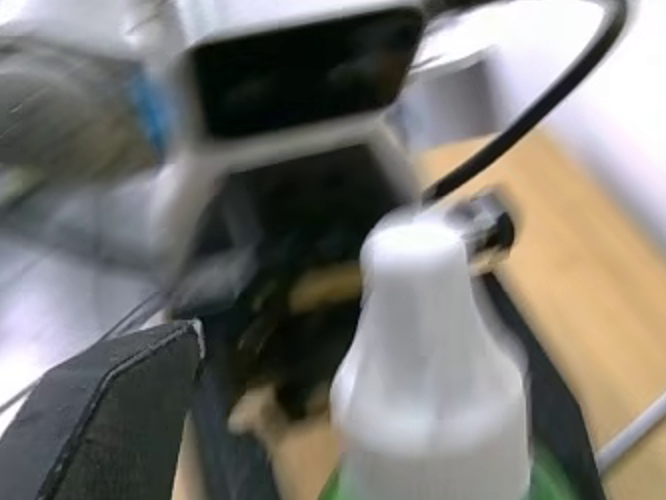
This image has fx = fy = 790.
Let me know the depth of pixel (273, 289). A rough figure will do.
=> Around 6 inches
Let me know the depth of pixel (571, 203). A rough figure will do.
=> Around 21 inches
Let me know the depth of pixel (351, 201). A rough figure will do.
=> Around 6 inches
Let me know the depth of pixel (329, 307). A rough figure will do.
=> Around 6 inches
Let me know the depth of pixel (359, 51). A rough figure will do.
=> Around 5 inches
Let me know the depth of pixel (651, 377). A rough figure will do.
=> Around 15 inches
